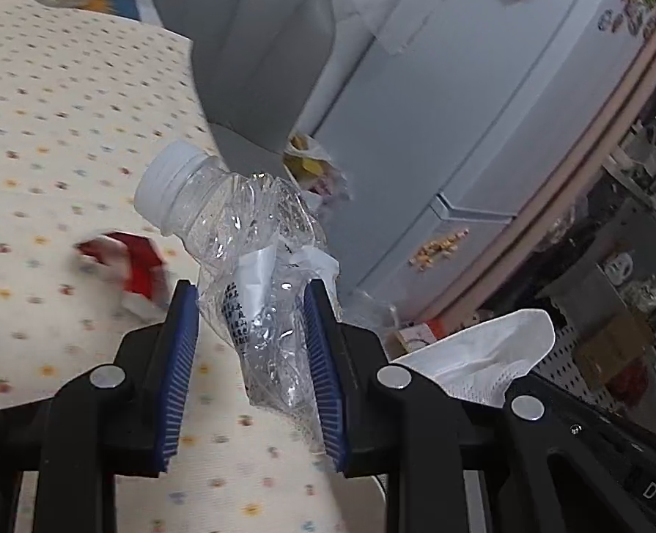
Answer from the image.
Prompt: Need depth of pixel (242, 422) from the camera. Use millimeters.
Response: 244 millimeters.

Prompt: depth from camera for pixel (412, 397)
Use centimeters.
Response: 8.2 centimeters.

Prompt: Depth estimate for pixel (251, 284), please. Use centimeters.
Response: 13.9 centimeters.

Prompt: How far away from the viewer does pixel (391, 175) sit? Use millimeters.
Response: 1203 millimeters.

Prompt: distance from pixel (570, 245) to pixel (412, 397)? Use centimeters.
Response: 201.6 centimeters.

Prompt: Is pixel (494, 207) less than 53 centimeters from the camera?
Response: No.

